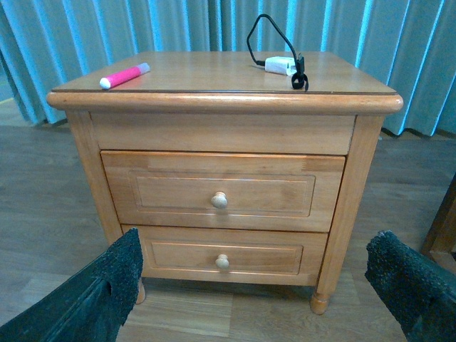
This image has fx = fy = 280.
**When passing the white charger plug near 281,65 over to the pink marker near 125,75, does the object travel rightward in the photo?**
no

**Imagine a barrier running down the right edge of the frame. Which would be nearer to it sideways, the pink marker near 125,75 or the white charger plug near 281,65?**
the white charger plug

